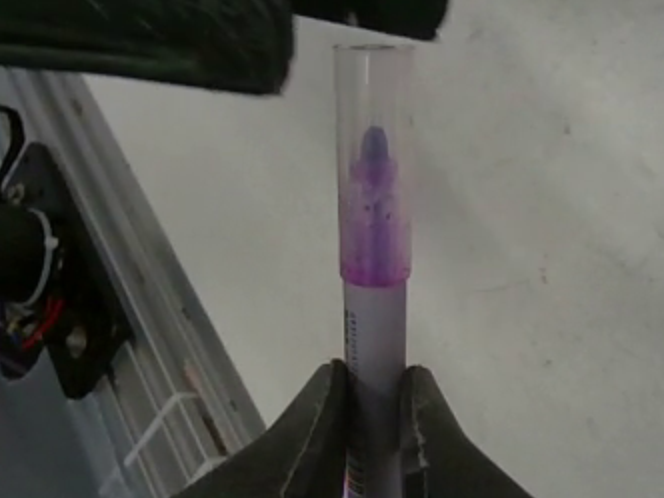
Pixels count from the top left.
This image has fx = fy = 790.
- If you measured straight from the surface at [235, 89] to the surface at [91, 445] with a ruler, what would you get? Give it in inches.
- 16.8 inches
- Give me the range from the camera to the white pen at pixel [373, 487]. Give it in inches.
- 5.5 inches
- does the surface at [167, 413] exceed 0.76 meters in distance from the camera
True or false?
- false
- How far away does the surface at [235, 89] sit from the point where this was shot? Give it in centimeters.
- 11.9 centimeters
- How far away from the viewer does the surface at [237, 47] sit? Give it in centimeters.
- 11.6 centimeters
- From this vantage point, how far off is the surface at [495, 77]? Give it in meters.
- 0.326 meters
